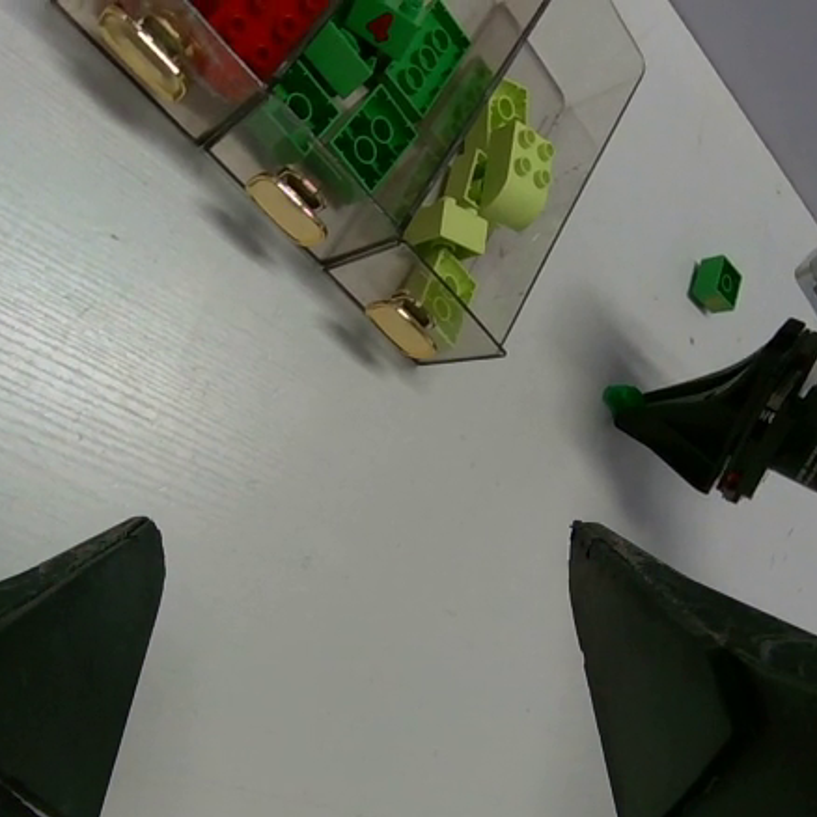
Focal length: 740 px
lens-to-square green brick at 715,284 distance (inches)	21.8
width of the square green brick at 715,284 (inches)	1.5
